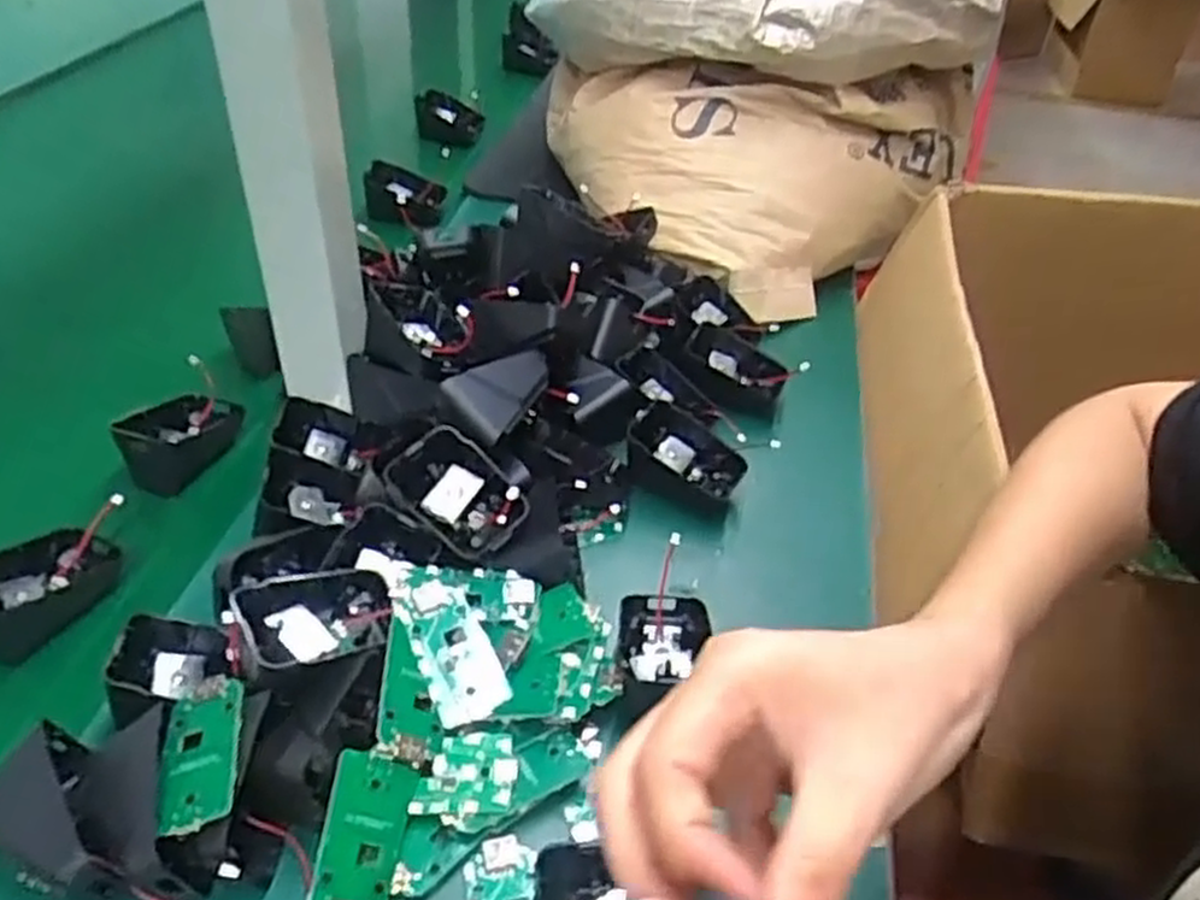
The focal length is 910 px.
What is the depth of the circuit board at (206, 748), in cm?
34.8
